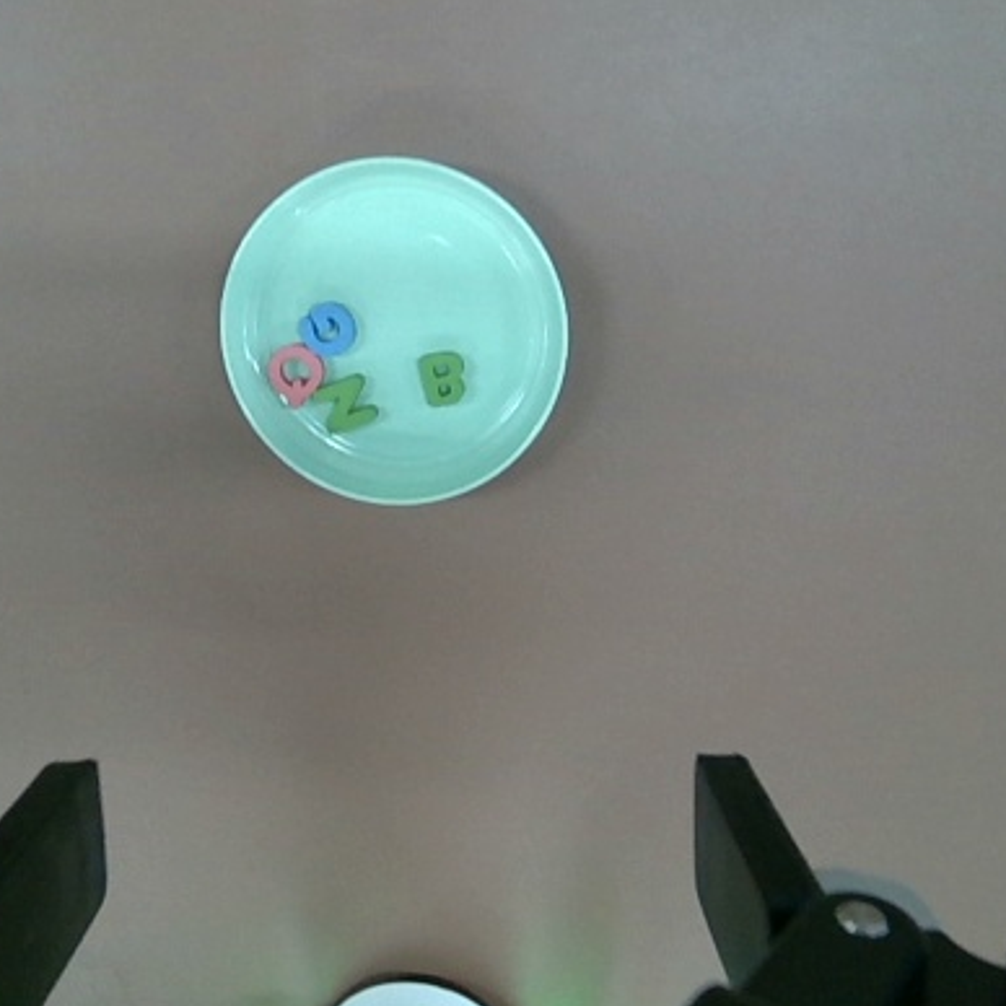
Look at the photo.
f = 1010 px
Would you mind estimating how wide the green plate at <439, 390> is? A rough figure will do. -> 20 centimetres.
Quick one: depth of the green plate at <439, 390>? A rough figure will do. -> 59 centimetres.
